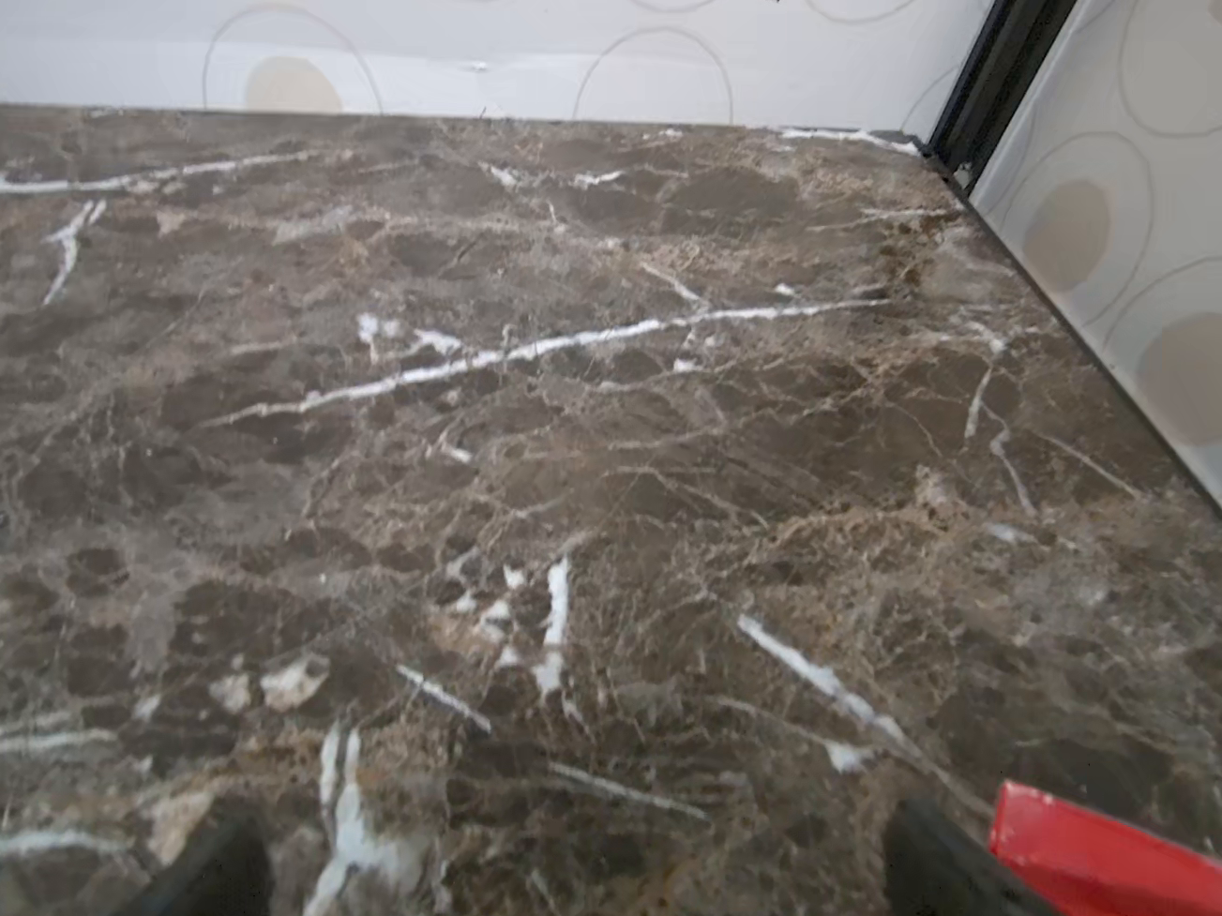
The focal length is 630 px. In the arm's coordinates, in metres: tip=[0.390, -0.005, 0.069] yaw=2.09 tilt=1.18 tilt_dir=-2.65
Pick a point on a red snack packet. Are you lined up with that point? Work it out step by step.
Red snack packet: pixel (1139, 895)
Where the gripper would land if it went straight down: (559, 910)
Error right in the image ≈ 0.104 m
Error up in the image ≈ -0.002 m
Image right, in the arm's axes = (cos(yaw), sin(yaw)) = (cos(2.09), sin(2.09)) = (-0.496, 0.868)
Image up, in the arm's axes = (-sin(yaw), cos(yaw)) = (-0.868, -0.496)
Move = error right × image right + error up × image up = 0.104 × (-0.496, 0.868) + (-0.002) × (-0.868, -0.496) = (-0.050, 0.091) m
Goal = tip + move = (0.390, -0.005) + (-0.050, 0.091) = (0.340, 0.086) m
Length of the move = √((-0.050)² + 0.091²) = 0.104 m
Lined up (within 0.02 m)? 0.104 ≥ 0.02, so no
